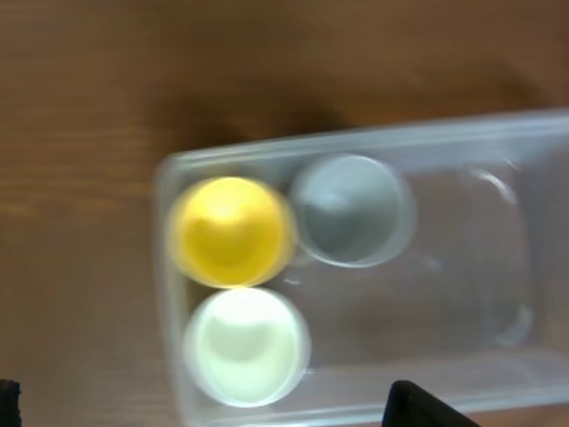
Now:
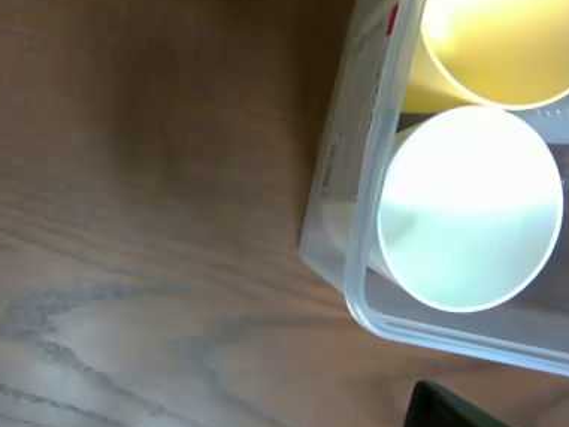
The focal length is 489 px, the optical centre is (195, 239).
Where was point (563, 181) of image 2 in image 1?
[368, 275]
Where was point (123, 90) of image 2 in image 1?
[69, 316]
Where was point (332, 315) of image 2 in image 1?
hidden
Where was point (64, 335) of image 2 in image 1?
out of view
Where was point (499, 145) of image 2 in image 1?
[255, 308]
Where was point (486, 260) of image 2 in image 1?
[274, 371]
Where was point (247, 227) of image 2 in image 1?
[168, 373]
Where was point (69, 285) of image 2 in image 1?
out of view
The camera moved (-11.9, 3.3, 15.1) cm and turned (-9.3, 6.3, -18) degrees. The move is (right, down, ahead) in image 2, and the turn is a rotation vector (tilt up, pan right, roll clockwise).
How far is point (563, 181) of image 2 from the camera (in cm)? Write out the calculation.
In image 1: (368, 275)
Lens distortion: too large to triangulate
Depth by eye ≈ 28.1 cm
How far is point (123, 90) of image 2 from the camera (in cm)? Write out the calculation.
In image 1: (69, 316)
Lens distortion: small
Corrected for the turn = (69, 316) rotated by (9.3, -6.3, 18) degrees = (6, 186)
Disparity in x = 6 - 123 = -117 px
Pixels from centre = 6 - 195 = -189 px
Depth = (focal length × move right - pixels from centre × move ahead) / disparity = (489 × (-11.9) - (-189) × 15.1) / (-117) = (-5819.1 - (-2853.9)) / (-117) = -2965.2 / (-117) = 25.3 cm
